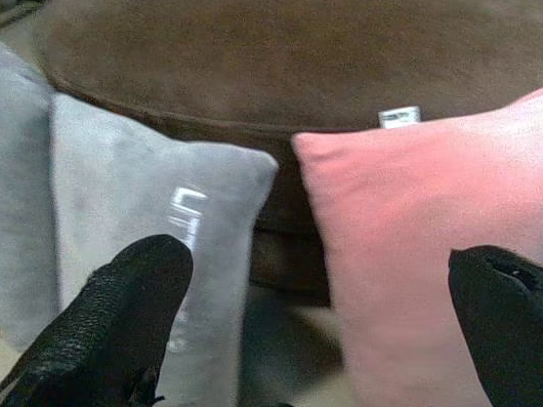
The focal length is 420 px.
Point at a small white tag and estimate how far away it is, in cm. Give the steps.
Position in the image: (399, 115)
Endpoints: (379, 121), (420, 113)
Apparent span = sqrt((420 - 379)^2 + (121 - 113)^2) = 42 px
True span ≈ 3.4 cm
Depth = focal length * true span / apparent span = 420 * 3.4 / 42 = 34.0 cm
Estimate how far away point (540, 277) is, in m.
0.077
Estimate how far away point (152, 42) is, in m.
0.412
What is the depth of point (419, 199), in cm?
34.3
